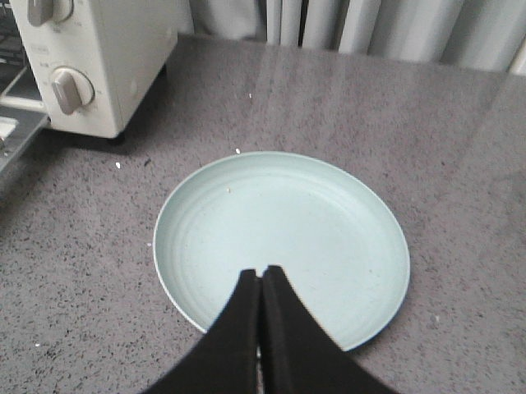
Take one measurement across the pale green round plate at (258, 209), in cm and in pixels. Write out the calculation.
Physical size ≈ 19.7 cm
Edges: (155, 230), (409, 263)
Size in the image = √((409 − 155)² + (263 − 230)²) = 256 px
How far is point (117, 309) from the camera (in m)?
0.290
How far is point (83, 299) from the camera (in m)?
0.294
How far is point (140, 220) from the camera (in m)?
0.351
